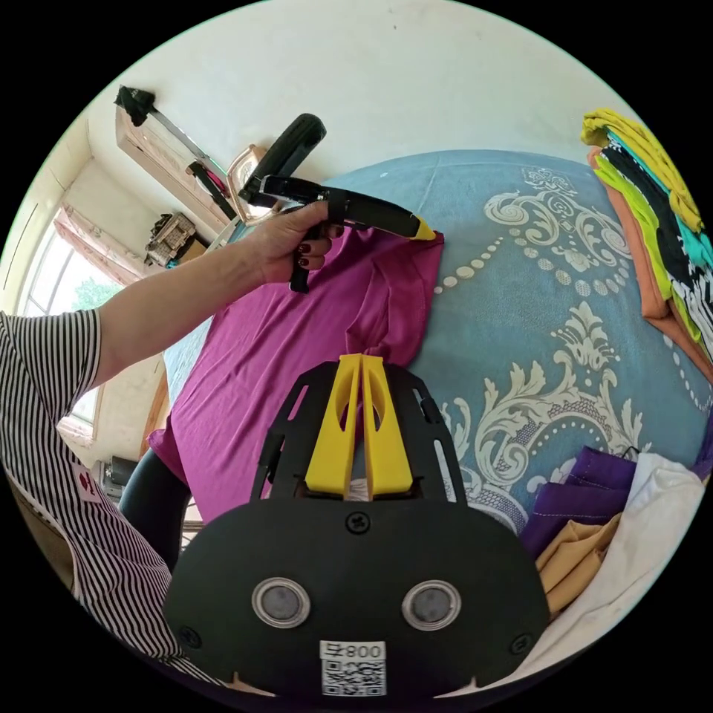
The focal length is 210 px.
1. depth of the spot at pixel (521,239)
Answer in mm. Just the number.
219
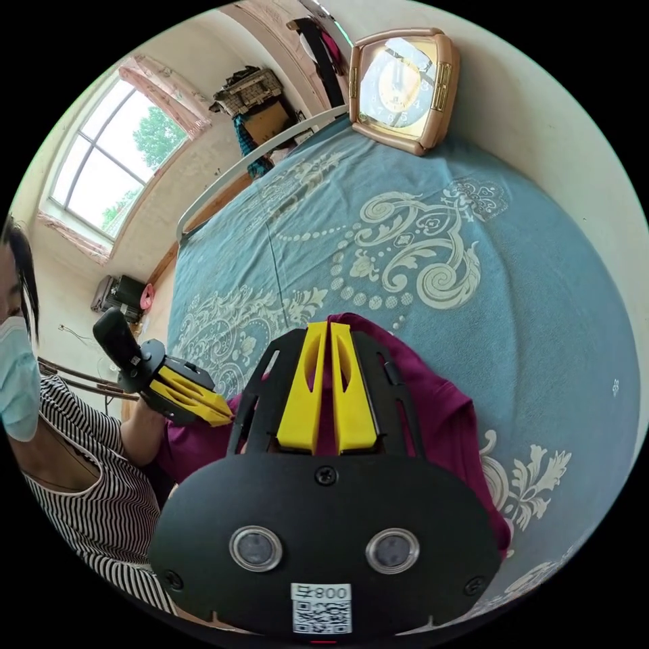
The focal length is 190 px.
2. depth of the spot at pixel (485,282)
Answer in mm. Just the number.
221
